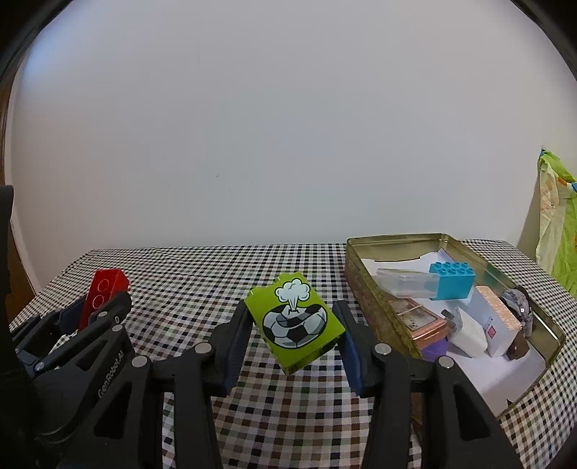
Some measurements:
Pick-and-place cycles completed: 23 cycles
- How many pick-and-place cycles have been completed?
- 23 cycles
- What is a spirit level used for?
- It is used to check whether a surface is perfectly horizontal or vertical.
- Point (311, 218) is further than the lime green brick at (294, 323) by how much? Answer in a sentence.
- Subtracting the depth of the lime green brick at (294, 323) from that of point (311, 218) gives 378 mm.
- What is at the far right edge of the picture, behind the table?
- A green and white plastic bag
- What's the distance to point (290, 257) from the camera position? Answer in a sentence.
- The image puts point (290, 257) at a depth of 449 mm.
- point (157, 370) or point (187, 332) nearer to camera
Answer in a sentence.
- Between point (157, 370) and point (187, 332), the one that comes first in depth is point (157, 370).
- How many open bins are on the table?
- One
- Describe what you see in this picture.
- A black gripper holds a green block with a black and white picture on it above a table with a checkered cover, next to a bin of assorted small items.
